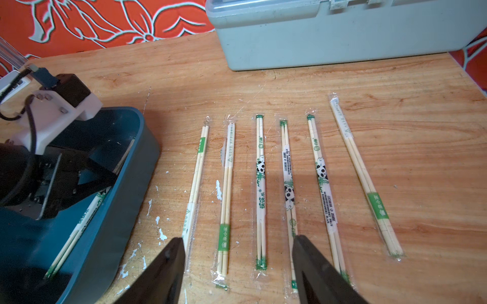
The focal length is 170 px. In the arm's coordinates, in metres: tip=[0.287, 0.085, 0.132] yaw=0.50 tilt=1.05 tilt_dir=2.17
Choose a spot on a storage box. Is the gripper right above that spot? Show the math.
Storage box: pixel (273, 34)
Where the gripper would land: (256, 257)
Offset right in the image ≈ 0.048 m
Offset up in the image ≈ 0.287 m
Image right, in the arm's axes = (cos(yaw), sin(yaw)) = (cos(0.50), sin(0.50)) = (0.878, 0.479)
Image up, in the arm's axes = (-sin(yaw), cos(yaw)) = (-0.479, 0.878)
Move = offset right · image right + offset up · image up = 0.048 · (0.878, 0.479) + 0.287 · (-0.479, 0.878) = (-0.095, 0.275) m
Target = tip + move = (0.287, 0.085) + (-0.095, 0.275) = (0.192, 0.360) m
Length of the move = √((-0.095)² + 0.275²) = 0.291 m
Lined up (within 0.02 m)? 0.291 ≥ 0.02, so no
